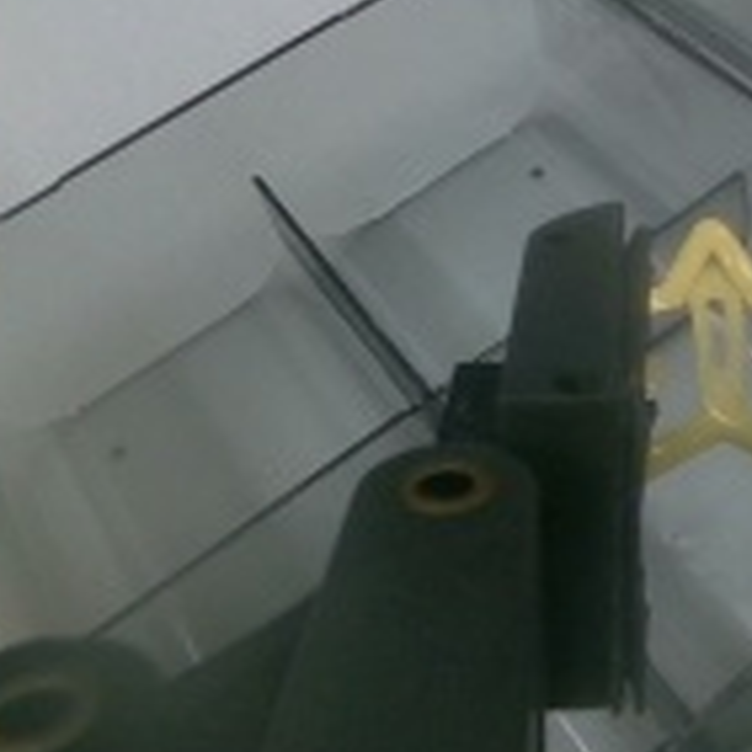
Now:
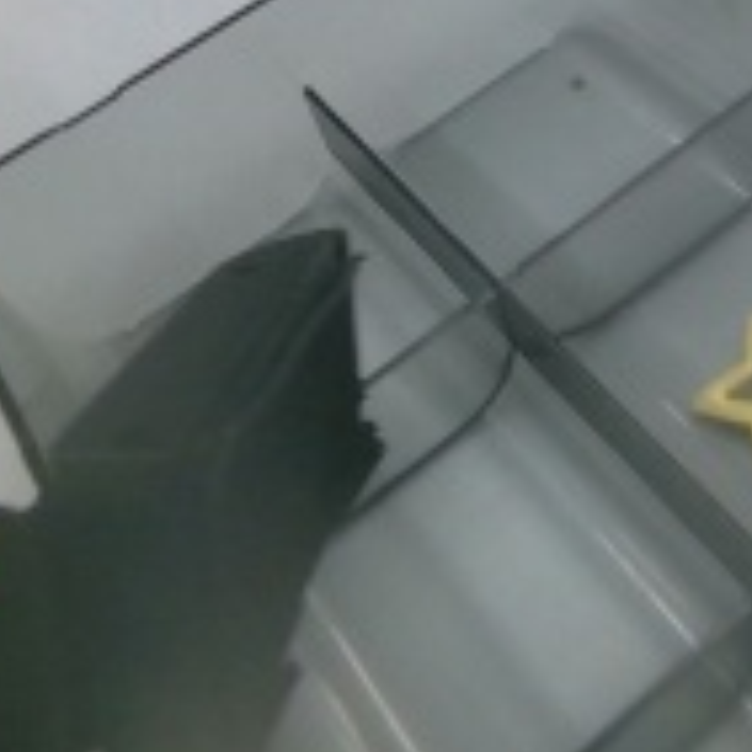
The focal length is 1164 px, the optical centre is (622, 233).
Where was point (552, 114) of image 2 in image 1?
[509, 205]
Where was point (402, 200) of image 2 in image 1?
[343, 300]
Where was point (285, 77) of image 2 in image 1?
[240, 162]
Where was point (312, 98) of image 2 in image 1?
[262, 189]
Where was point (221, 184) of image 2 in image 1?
[166, 271]
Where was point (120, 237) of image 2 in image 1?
[59, 325]
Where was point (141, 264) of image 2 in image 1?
[83, 350]
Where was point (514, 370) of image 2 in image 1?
hidden
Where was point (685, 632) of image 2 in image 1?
out of view
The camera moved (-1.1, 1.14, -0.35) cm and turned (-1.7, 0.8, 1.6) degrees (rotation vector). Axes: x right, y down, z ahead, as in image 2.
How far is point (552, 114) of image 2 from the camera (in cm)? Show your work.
In image 1: (509, 205)
Lens distortion: small
Corrected for the turn = (509, 205) rotated by (1.7, -0.8, -1.6) degrees = (491, 174)
Disparity in x = 491 - 552 = -61 px
Pixels from centre = 491 - 622 = -131 px
Depth = (focal length * move right - pixels from centre * move ahead) / disparity = (1164 * (-1.1) - (-131) * (-0.35)) / (-61) = (-1280.4 - 45.85) / (-61) = -1326.25 / (-61) = 21.7 cm
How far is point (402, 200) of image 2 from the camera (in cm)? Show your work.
In image 1: (343, 300)
Lens distortion: small
Corrected for the turn = (343, 300) rotated by (1.7, -0.8, -1.6) degrees = (328, 274)
Disparity in x = 328 - 402 = -74 px
Pixels from centre = 328 - 622 = -294 px
Depth = (focal length * move right - pixels from centre * move ahead) / disparity = (1164 * (-1.1) - (-294) * (-0.35)) / (-74) = (-1280.4 - 102.9) / (-74) = -1383.3 / (-74) = 18.7 cm
